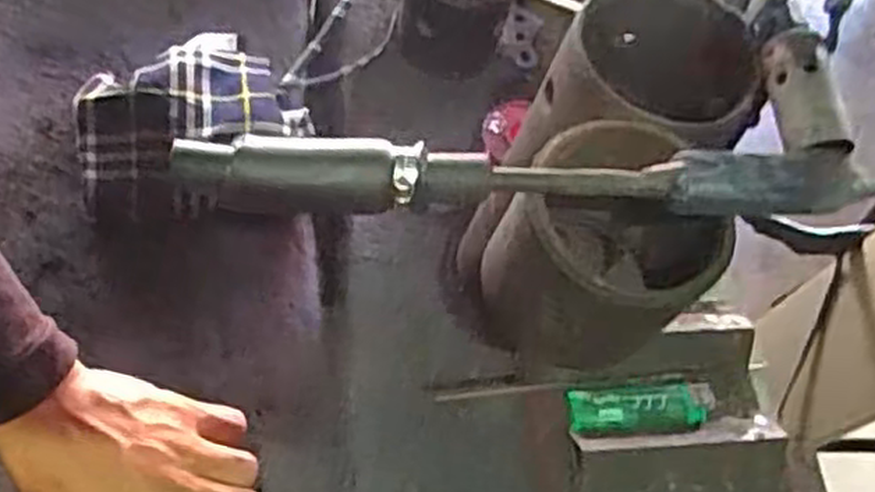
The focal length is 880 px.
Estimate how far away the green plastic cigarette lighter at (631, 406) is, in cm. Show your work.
Edge pixels: (567, 413), (713, 405)
Real span ≈ 8.0 cm
Apparent span = sqrt((713 - 567)^2 + (413 - 405)^2) = 146 px
Depth = focal length * real span / apparent span = 880 * 8.0 / 146 = 48.2 cm
